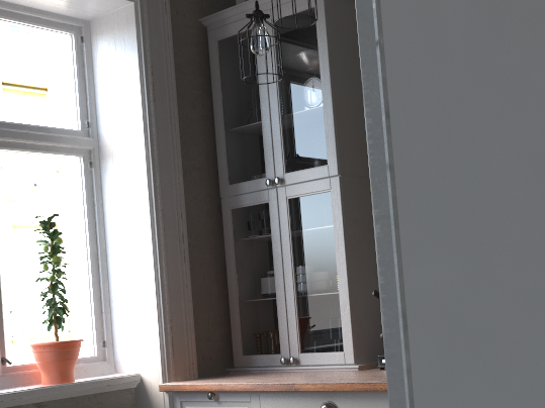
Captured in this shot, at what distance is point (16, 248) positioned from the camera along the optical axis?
845cm

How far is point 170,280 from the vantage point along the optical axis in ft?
14.8

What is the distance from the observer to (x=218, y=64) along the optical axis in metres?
4.85

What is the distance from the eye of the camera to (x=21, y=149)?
449 cm

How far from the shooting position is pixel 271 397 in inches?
154

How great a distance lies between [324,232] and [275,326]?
22.4 inches

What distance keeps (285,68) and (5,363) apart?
77.3 inches

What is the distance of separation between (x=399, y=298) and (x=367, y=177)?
13.3 ft

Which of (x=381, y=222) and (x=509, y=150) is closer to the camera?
(x=509, y=150)

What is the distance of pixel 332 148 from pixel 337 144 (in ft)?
0.10

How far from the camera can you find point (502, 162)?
0.38 metres

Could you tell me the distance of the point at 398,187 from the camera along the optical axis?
41 centimetres

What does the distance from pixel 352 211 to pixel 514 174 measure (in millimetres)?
3946

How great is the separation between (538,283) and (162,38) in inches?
176

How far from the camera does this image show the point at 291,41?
178 inches

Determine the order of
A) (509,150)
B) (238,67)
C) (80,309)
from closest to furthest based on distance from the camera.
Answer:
(509,150) → (238,67) → (80,309)

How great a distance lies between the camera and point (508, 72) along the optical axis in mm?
375

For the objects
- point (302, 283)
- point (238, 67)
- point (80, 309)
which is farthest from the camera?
point (80, 309)

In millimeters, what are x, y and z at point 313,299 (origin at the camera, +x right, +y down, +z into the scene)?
(203, 468, 4361)

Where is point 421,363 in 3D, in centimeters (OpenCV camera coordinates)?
(7, 7, 40)

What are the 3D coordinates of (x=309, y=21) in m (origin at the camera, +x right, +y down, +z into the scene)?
(0.19, -0.89, 4.44)

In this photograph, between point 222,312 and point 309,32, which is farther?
point 222,312

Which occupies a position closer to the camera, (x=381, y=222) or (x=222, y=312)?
(x=381, y=222)
